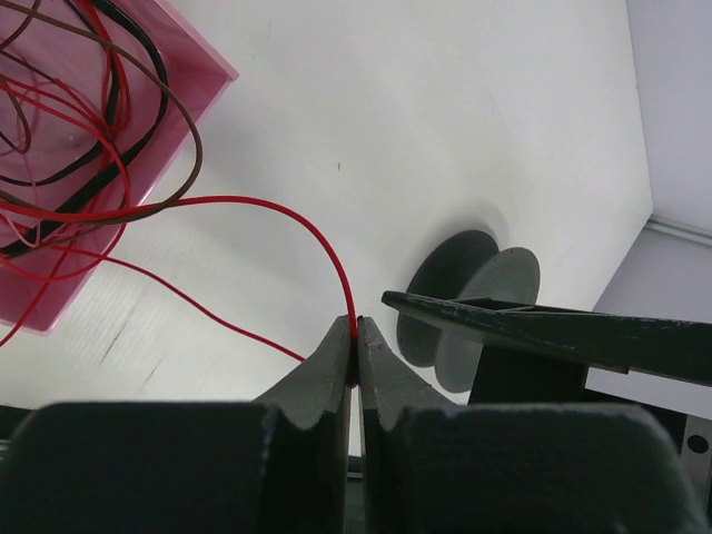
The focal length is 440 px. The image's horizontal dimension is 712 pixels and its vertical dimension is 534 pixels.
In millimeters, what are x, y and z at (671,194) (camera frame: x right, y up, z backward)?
(643, 164, -888)

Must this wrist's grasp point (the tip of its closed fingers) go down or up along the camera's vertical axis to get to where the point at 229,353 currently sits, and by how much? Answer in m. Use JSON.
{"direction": "down", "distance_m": 0.053}

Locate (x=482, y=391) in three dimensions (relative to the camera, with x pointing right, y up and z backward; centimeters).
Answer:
(6.1, -5.7, -21.3)

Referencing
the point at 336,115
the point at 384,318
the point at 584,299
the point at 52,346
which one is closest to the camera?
the point at 52,346

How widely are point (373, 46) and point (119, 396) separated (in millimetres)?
344

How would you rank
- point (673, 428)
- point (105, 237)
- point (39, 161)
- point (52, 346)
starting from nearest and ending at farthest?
point (673, 428), point (105, 237), point (39, 161), point (52, 346)

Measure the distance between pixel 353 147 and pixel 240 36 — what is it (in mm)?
128

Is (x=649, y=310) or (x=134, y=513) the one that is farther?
(x=649, y=310)

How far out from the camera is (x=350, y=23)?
33.5 cm

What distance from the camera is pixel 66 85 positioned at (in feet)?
0.78

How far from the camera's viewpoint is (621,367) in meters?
0.16

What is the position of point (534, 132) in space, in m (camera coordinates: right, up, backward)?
(0.224, 0.179, -0.551)

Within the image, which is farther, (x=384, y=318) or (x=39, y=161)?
(x=384, y=318)

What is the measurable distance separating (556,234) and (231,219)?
55.7 centimetres

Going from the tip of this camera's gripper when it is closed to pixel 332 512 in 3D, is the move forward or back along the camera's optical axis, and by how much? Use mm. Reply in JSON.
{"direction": "back", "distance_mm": 80}

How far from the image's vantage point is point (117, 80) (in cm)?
24.9

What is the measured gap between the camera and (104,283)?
0.969 ft

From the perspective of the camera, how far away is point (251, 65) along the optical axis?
301mm

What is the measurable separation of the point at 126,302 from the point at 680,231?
1109 mm

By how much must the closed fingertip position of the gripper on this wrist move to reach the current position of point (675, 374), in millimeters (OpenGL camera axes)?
(112, -18, -1)

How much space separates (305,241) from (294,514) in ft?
1.16

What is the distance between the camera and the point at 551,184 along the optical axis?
2.066 ft

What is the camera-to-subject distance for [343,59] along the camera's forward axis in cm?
34.3

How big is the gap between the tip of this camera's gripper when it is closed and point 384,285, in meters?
0.33

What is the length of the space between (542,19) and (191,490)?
0.58 metres

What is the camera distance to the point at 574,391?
0.604ft

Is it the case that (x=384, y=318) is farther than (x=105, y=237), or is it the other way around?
(x=384, y=318)
